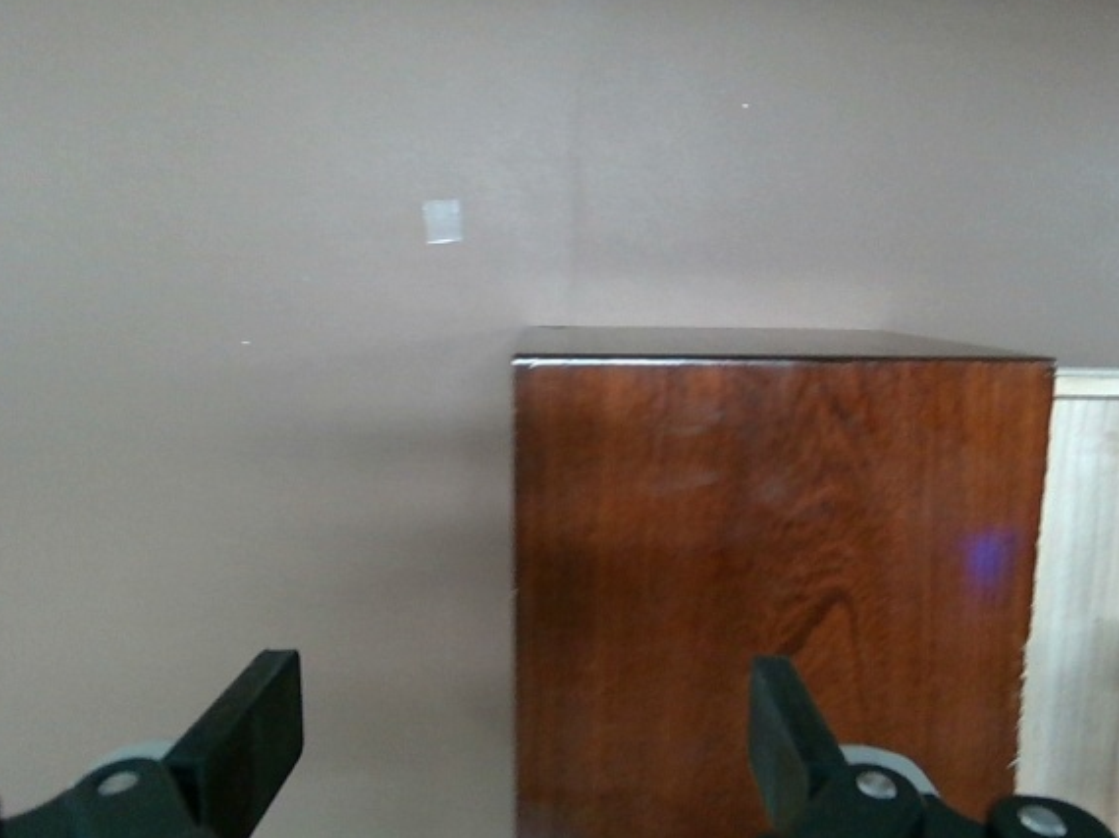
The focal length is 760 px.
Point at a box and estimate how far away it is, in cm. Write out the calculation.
Pixel: (768, 576)
Opposite edges: (515, 589), (1031, 589)
Span in pixels = 1031 - 515 = 516 px
True span ≈ 25.1 cm
Depth = focal length · true span / span in pixels = 760 · 25.1 / 516 = 37.0 cm
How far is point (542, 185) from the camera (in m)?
0.536
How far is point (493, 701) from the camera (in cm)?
58.5
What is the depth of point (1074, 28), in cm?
53.6
